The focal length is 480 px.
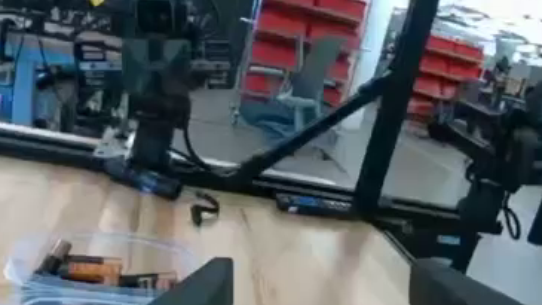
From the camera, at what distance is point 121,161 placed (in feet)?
2.358

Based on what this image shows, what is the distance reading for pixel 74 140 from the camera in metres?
0.769

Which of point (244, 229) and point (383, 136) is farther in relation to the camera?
point (383, 136)

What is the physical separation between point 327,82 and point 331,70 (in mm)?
55

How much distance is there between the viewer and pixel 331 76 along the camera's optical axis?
2197mm

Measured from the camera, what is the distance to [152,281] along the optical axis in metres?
0.406

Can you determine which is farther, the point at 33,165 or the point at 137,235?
the point at 33,165

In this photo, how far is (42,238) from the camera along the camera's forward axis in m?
0.494

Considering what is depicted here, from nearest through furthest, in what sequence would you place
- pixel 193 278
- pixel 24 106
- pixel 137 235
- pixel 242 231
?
pixel 193 278
pixel 137 235
pixel 242 231
pixel 24 106

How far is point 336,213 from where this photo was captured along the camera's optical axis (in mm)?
757

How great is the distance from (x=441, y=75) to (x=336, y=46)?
228.8 centimetres

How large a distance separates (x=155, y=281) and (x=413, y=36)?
0.539 meters

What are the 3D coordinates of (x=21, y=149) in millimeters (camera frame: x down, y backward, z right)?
(-3, -705, -362)

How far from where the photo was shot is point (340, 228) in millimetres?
723

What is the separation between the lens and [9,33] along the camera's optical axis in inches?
78.92

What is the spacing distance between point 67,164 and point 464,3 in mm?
4604

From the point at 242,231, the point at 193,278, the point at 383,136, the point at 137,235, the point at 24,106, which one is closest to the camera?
the point at 193,278

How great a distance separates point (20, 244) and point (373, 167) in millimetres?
522

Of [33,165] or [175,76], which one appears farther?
[33,165]

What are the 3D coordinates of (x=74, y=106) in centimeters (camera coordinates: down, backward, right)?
(-22.0, -237.9, -95.2)

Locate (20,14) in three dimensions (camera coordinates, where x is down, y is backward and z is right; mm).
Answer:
(-575, -2081, -1052)

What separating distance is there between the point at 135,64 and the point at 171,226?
0.196 metres

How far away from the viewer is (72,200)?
60.3 cm
